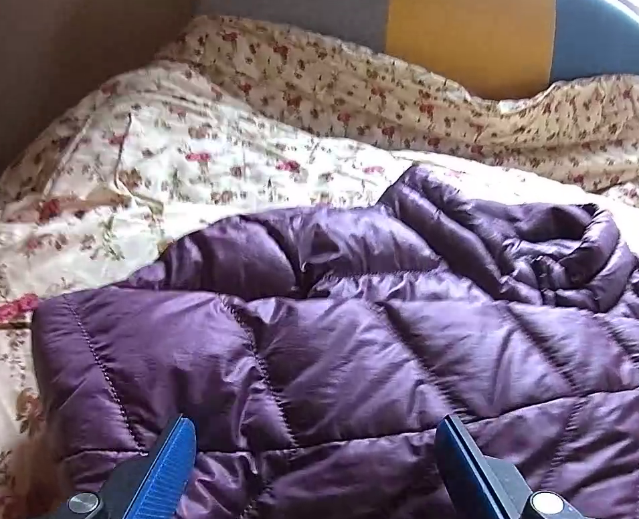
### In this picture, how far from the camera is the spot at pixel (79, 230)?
237 mm

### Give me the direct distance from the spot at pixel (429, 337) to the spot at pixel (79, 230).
222 mm

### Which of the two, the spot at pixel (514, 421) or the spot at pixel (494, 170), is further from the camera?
The spot at pixel (494, 170)

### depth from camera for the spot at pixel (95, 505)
62 mm

